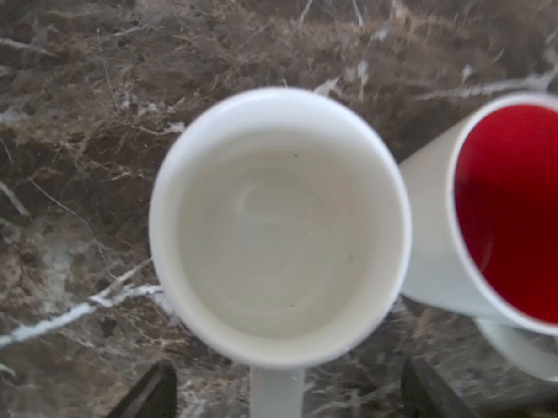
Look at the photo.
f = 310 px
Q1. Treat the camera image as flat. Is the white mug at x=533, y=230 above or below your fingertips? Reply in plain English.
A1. The white mug at x=533, y=230 appears above the fingertips in the camera image.

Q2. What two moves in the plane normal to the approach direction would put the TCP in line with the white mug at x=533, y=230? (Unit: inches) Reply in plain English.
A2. 5.0 inches to the right and 0.2 inches up in the gripper's frame.

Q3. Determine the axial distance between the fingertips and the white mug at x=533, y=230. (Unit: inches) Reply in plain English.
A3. 2.9 inches ahead.

